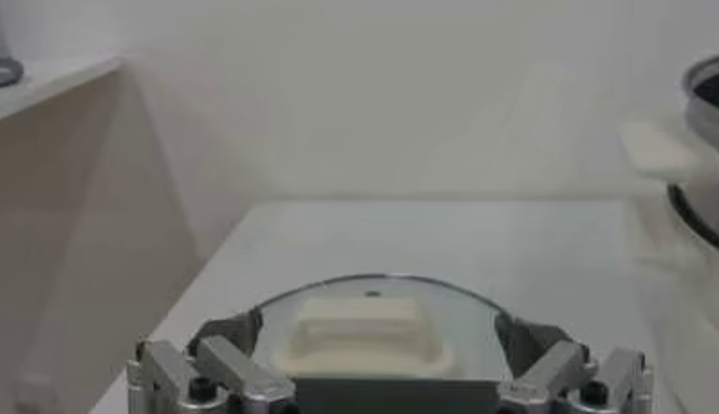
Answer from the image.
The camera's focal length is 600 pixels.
- which nearer the surface at <692, 387> or the surface at <315, 138>: the surface at <692, 387>
- true distance the surface at <447, 375> to the surface at <400, 295>: 13.4 cm
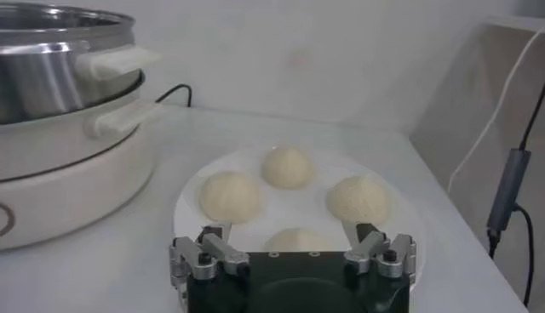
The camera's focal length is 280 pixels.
- which nearer the surface at <490, 250> or the surface at <275, 238>: the surface at <275, 238>
- true distance the surface at <325, 59> to the surface at <213, 26>: 24.8 cm
